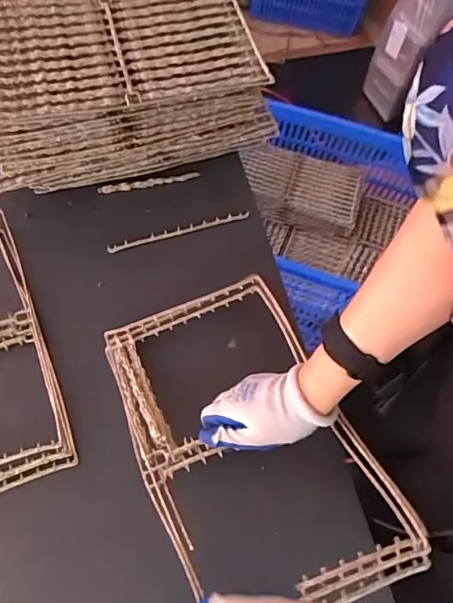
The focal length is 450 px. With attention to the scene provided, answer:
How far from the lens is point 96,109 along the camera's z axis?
1.846ft

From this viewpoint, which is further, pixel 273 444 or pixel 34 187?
pixel 34 187

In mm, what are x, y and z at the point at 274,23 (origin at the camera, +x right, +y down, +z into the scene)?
(169, -1096, 2002)

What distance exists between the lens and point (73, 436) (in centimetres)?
52.5

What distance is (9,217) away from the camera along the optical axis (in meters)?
0.663

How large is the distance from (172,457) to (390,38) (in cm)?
173.3

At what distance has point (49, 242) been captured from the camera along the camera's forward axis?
26.21 inches

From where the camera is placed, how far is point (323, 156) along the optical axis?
1.377 m

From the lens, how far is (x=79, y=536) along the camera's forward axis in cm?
47.6

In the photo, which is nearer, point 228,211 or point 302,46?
point 228,211

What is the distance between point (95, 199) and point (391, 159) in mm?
911

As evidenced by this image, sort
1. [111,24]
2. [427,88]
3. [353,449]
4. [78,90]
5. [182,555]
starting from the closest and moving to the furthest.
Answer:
[427,88] < [182,555] < [353,449] < [78,90] < [111,24]

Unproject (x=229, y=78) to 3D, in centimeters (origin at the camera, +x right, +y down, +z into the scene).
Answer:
(-0.2, -27.6, 61.4)

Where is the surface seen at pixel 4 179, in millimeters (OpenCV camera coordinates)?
(-310, -166, 619)

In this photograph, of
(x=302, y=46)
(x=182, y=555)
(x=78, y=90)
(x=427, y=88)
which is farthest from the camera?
(x=302, y=46)

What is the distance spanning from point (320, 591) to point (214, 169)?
23.08 inches

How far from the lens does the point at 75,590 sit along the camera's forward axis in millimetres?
452

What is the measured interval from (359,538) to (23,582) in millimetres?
383

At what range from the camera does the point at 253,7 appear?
6.488 feet

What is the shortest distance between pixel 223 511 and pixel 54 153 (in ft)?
1.686

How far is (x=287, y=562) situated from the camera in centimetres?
49.4

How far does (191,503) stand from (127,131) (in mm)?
486
